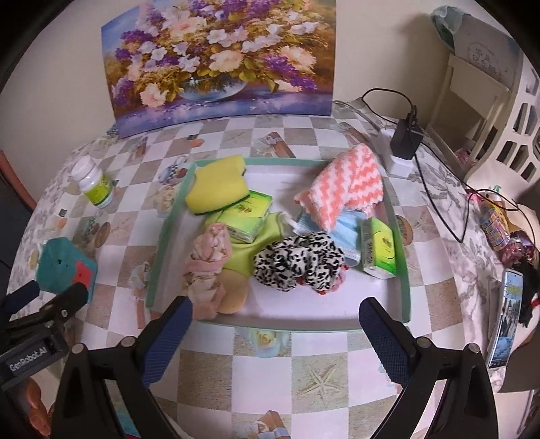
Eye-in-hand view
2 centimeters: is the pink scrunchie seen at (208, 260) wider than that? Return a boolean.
True
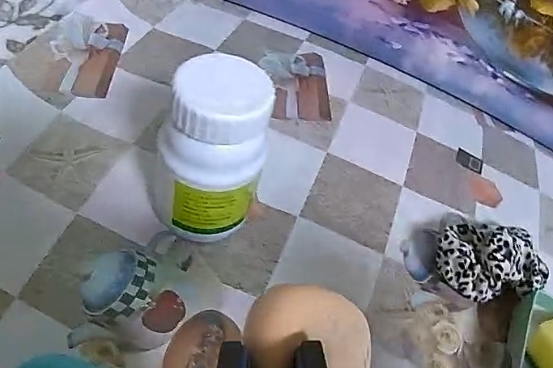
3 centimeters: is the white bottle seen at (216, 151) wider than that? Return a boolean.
True
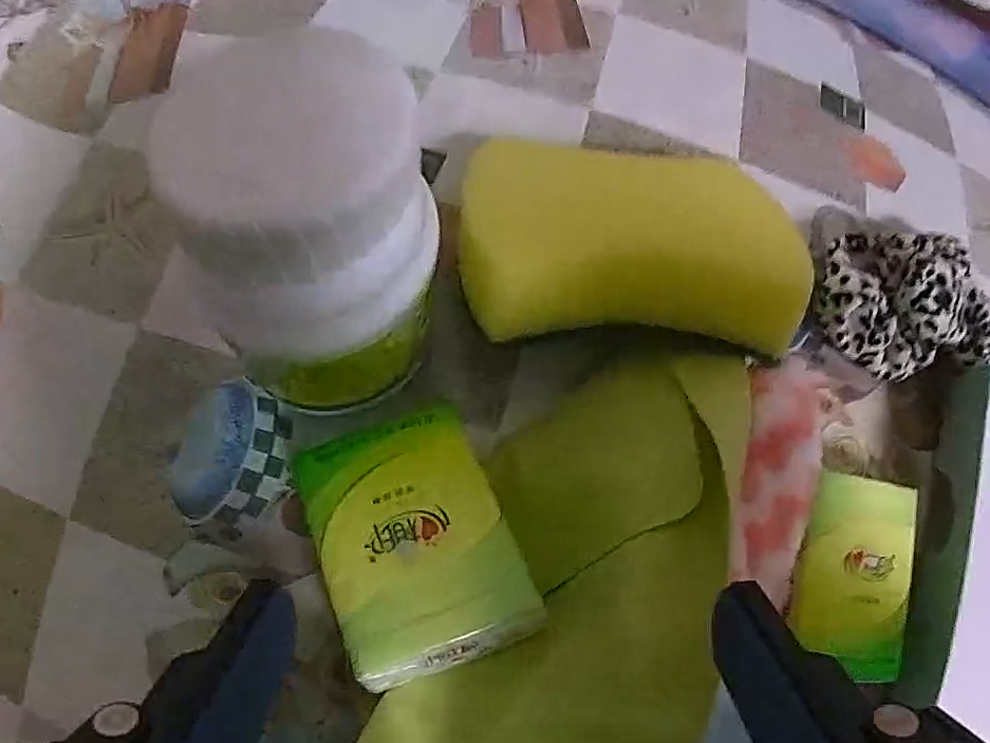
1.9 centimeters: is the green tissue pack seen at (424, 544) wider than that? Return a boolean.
True
